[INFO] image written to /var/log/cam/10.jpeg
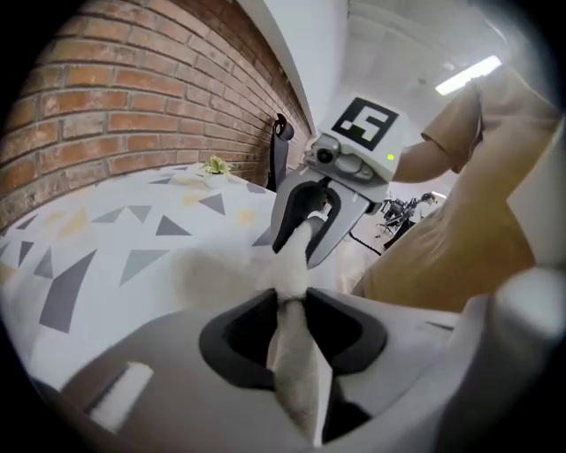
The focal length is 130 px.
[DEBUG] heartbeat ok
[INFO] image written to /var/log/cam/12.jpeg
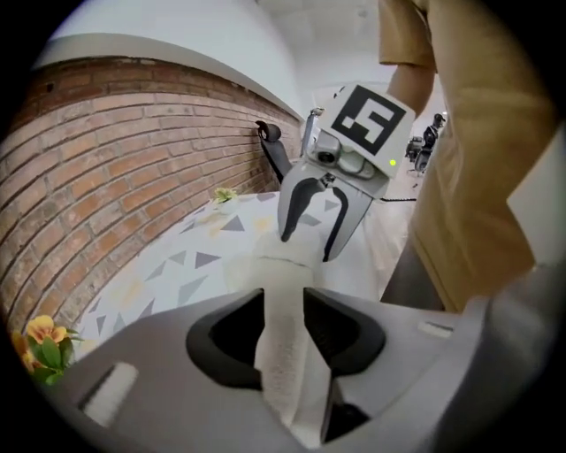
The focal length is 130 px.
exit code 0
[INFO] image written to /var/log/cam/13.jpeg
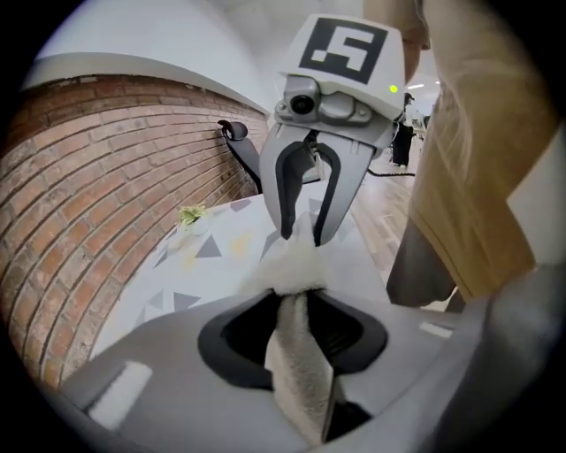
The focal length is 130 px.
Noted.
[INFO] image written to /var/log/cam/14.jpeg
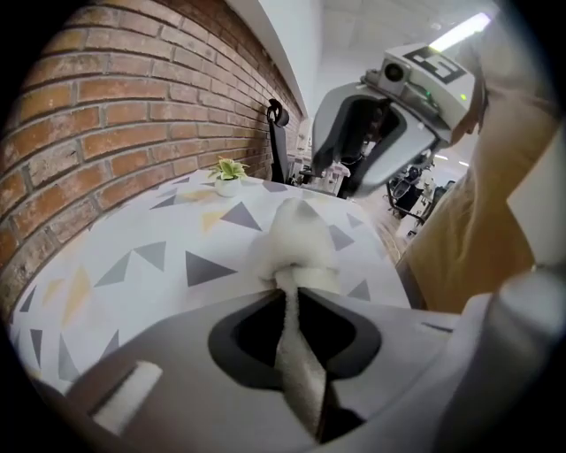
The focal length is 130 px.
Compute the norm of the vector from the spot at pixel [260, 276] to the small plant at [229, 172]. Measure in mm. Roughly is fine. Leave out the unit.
230

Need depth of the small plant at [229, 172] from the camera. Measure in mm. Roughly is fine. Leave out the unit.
268

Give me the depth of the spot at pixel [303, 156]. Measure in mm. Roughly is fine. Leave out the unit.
1340

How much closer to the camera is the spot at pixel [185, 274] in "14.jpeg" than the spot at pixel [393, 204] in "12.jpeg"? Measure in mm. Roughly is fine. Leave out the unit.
1505

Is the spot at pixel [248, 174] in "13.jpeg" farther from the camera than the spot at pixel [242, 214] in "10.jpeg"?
yes

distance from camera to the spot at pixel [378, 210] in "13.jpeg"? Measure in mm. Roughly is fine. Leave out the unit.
1287

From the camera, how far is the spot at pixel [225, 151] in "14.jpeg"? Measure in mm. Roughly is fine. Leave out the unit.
552

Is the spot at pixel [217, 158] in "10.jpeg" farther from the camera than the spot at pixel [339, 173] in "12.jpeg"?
yes

